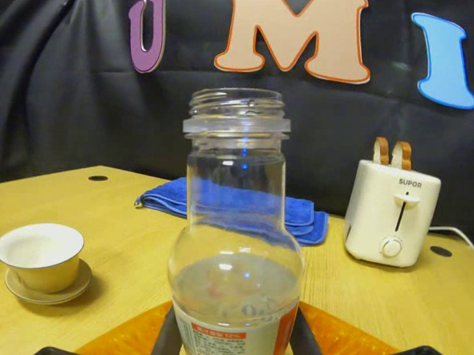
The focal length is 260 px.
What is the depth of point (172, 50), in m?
0.59
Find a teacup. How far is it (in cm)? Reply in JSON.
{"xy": [50, 248], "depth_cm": 20.7}
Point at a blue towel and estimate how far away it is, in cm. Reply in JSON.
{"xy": [164, 197], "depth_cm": 48.5}
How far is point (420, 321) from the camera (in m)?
0.20
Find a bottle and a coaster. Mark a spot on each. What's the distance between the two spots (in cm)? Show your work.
Bottle: at (235, 265), depth: about 8.7 cm
Coaster: at (32, 293), depth: about 16.4 cm
Difference in the image plane: about 20.7 cm
Depth difference = 16.4 - 8.7 = 7.7 cm
Distance = sqrt(difference in the image plane^2 + depth difference^2) = sqrt(20.7^2 + 7.7^2) = 22.1 cm
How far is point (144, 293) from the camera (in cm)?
23.2
